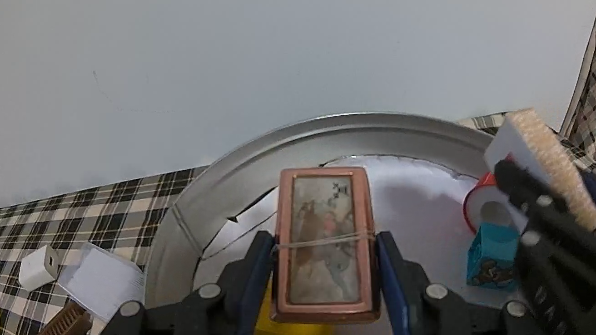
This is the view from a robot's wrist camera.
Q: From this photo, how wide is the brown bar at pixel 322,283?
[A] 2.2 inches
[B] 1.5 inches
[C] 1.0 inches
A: B
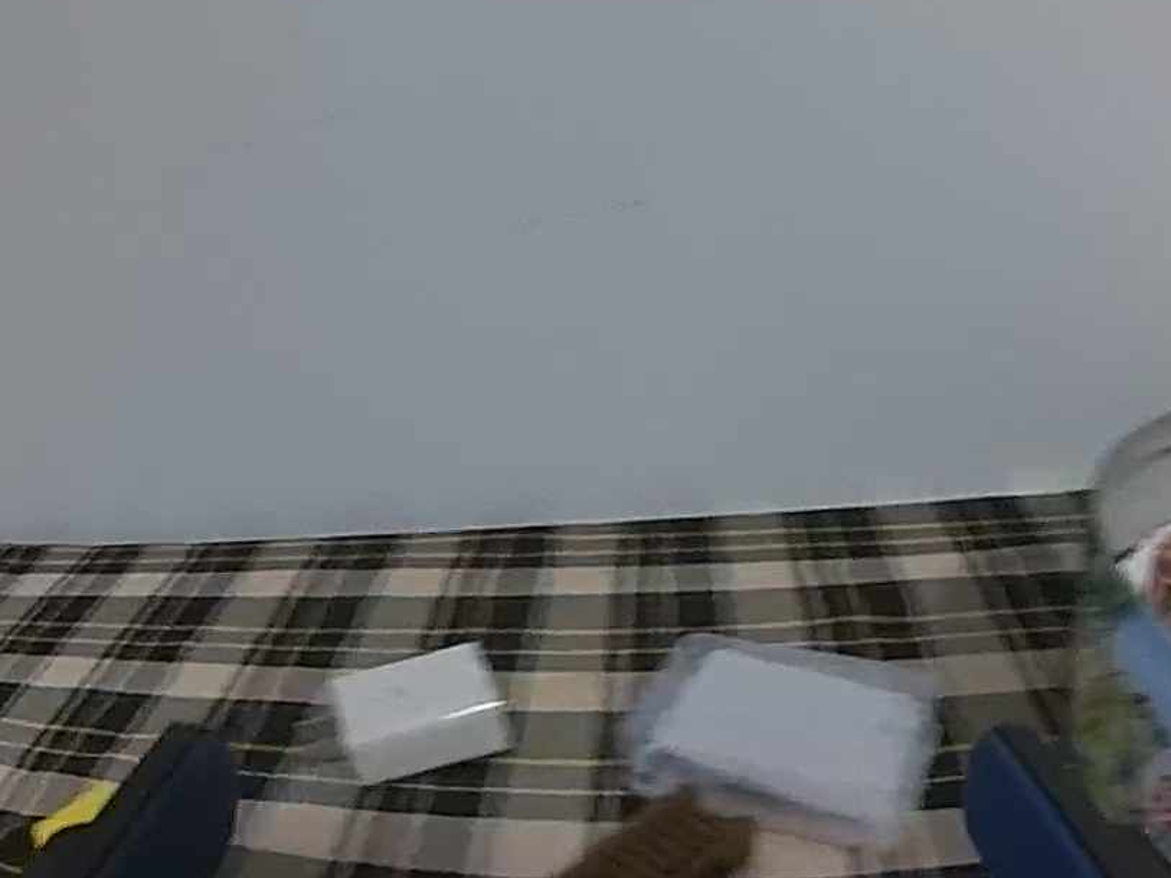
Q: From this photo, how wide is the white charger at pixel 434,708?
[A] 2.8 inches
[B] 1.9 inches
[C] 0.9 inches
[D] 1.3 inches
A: B
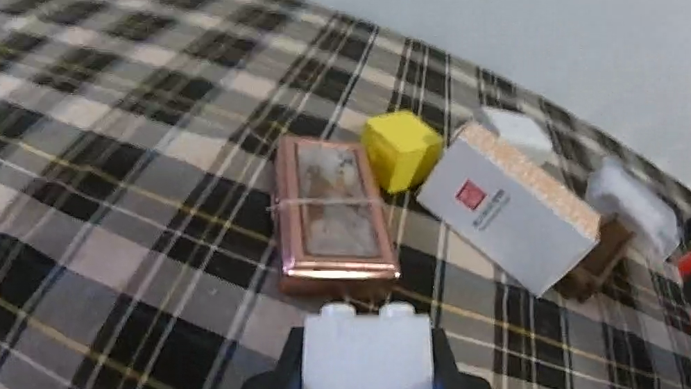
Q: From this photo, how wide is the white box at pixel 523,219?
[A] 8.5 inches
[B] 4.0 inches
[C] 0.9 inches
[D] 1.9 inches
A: D
